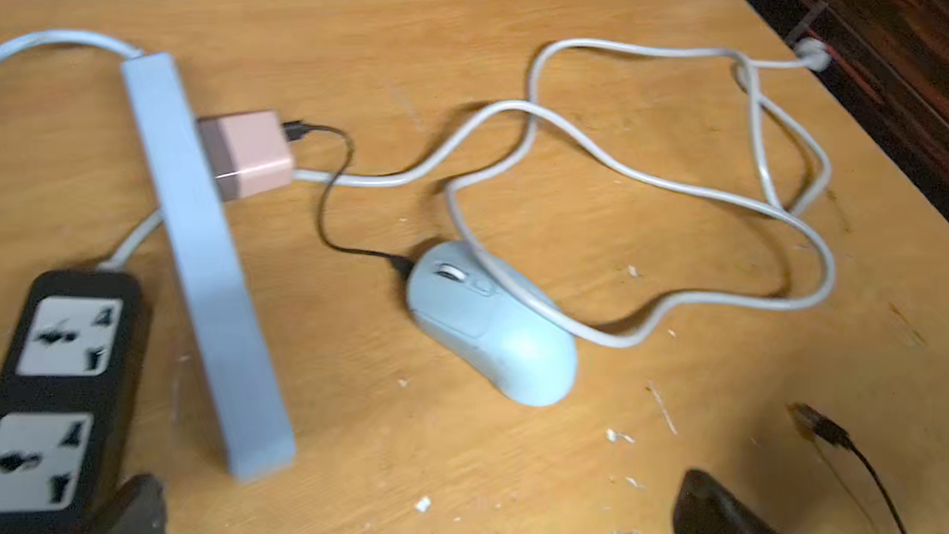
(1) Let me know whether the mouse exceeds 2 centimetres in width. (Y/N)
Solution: Y.
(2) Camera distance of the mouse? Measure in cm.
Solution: 27.8 centimetres.
